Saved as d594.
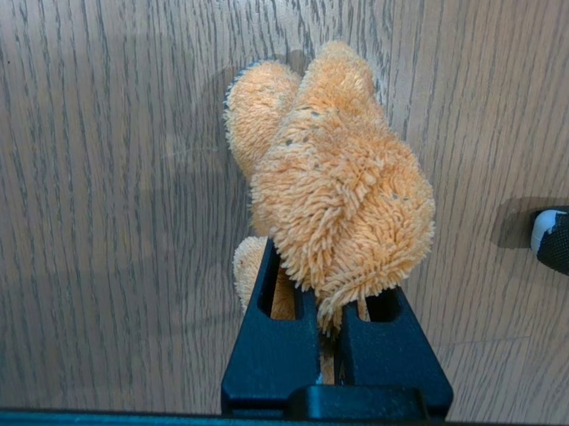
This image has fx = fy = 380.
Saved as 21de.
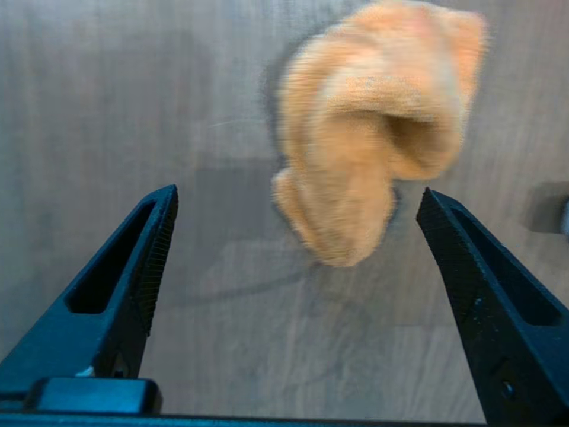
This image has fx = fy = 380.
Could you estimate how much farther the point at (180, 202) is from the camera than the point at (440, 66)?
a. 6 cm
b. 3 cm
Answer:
a
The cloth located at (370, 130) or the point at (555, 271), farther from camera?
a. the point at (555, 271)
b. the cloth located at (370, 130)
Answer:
a
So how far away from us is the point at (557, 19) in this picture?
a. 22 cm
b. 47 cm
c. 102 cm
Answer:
a
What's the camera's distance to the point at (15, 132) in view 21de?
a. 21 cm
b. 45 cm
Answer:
a
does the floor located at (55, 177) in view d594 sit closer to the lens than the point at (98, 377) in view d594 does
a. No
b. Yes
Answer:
b
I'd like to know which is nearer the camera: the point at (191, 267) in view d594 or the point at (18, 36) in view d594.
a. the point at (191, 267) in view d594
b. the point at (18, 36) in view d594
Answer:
b
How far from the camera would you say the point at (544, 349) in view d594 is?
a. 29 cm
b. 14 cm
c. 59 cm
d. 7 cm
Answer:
a
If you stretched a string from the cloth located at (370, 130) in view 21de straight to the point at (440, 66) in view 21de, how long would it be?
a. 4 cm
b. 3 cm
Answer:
a
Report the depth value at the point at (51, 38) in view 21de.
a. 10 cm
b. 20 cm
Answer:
b
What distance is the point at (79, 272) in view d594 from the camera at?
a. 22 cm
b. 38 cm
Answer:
a
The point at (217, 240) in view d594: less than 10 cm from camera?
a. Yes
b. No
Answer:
b
